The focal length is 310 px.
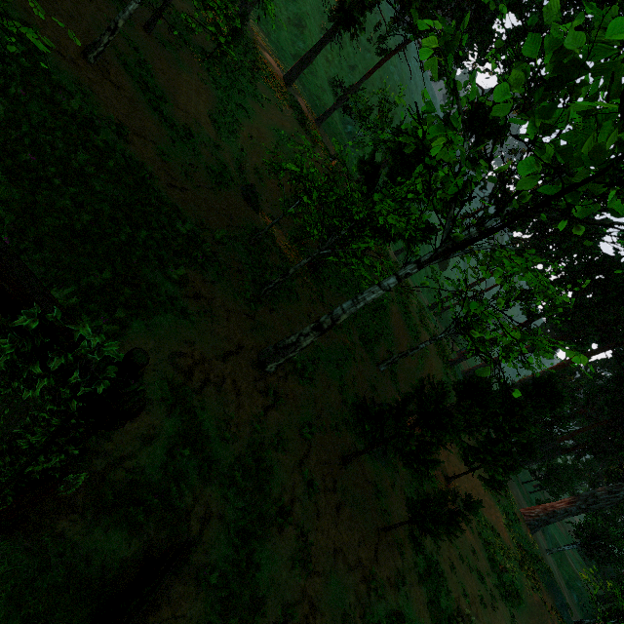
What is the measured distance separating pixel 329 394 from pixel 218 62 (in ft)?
76.0

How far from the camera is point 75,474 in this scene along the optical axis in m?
2.93

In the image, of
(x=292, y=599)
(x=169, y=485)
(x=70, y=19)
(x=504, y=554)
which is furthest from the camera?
(x=504, y=554)

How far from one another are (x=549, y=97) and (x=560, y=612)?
1351 inches

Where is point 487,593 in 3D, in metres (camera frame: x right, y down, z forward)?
(9.17, 14.73, 16.34)

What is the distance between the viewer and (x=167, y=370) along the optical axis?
7.23 meters

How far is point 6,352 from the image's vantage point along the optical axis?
2.23m

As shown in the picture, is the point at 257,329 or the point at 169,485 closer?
the point at 169,485

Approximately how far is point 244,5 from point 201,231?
2869cm

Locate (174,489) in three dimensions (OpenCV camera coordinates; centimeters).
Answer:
(-269, 347, 609)

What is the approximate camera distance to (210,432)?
7633mm

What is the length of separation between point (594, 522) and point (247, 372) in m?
42.8

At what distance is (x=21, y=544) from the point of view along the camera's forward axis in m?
4.12

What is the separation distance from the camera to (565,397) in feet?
49.9

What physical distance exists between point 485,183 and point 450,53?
3098 cm

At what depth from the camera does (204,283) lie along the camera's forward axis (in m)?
10.4

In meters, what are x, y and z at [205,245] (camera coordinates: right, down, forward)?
(-3.85, -2.41, 11.27)

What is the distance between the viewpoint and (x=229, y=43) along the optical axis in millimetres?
19734

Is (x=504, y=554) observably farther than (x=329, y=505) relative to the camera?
Yes

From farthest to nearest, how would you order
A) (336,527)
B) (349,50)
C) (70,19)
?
1. (349,50)
2. (70,19)
3. (336,527)

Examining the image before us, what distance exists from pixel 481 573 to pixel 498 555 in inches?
211

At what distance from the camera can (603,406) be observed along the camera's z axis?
32.9 meters

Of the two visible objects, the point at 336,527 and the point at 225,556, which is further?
the point at 336,527
